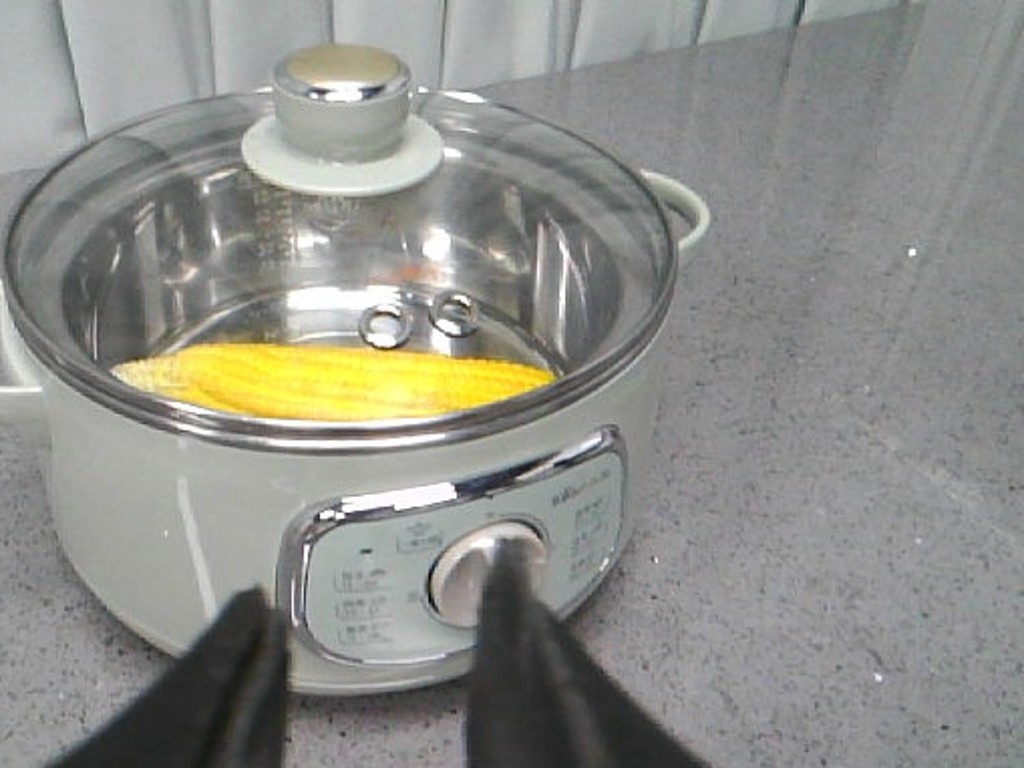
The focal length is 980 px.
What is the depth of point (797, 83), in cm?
82.8
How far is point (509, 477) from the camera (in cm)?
29.0
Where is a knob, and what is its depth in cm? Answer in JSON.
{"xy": [461, 571], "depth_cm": 29.4}
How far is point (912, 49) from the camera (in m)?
0.893
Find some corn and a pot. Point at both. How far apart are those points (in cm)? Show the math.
Corn: pixel (330, 382), depth ≈ 36.0 cm
Pot: pixel (336, 206), depth ≈ 31.9 cm
Difference across the image ≈ 5.5 cm
Depth difference = 36.0 − 31.9 = 4.1 cm
Total distance = √(difference across the image² + depth difference²) = √(5.5² + 4.1²) = 6.9 cm
